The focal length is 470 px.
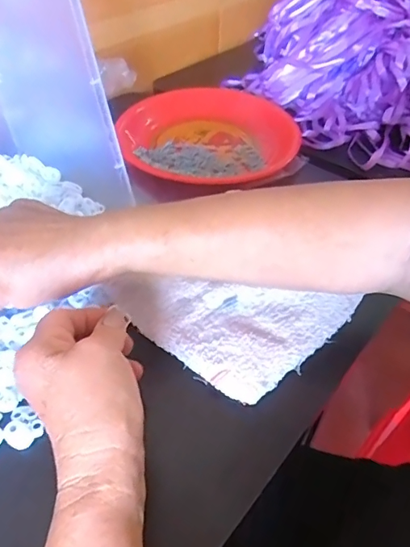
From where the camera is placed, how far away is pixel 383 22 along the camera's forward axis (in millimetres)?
623

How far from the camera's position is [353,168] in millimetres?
586

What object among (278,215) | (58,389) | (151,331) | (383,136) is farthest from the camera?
(383,136)

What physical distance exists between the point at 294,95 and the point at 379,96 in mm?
116

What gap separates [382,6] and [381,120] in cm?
14.6

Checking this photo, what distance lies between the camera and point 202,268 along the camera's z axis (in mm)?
340

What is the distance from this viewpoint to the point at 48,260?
322 mm

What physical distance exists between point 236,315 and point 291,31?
18.86 inches

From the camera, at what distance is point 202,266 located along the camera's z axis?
339mm

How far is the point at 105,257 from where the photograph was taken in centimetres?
32.7

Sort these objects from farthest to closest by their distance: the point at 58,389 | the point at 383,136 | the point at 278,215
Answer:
the point at 383,136, the point at 278,215, the point at 58,389

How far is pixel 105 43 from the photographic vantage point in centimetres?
69.6

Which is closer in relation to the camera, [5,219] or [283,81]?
[5,219]

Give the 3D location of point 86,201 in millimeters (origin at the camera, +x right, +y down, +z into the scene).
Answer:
(-121, -74, 474)

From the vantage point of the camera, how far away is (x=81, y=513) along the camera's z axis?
23.0cm

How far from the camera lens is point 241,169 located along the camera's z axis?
0.569 meters

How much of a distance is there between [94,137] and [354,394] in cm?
94.6

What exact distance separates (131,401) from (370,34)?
59.0cm

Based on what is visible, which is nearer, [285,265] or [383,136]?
[285,265]

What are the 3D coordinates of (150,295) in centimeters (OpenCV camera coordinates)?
(-4.7, 1.9, 40.3)

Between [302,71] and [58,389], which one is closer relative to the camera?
[58,389]

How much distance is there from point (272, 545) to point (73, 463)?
1.363 ft

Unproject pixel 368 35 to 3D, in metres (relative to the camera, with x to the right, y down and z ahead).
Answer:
(0.220, -0.320, 0.616)
